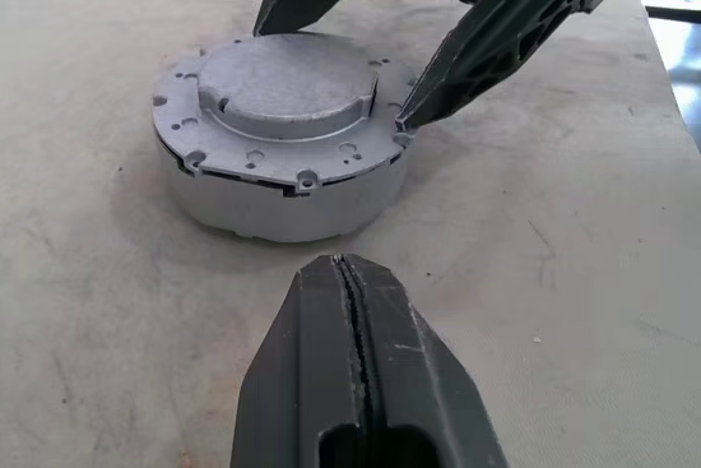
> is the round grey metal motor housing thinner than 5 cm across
nope
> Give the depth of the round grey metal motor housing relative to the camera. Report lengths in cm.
14.9 cm
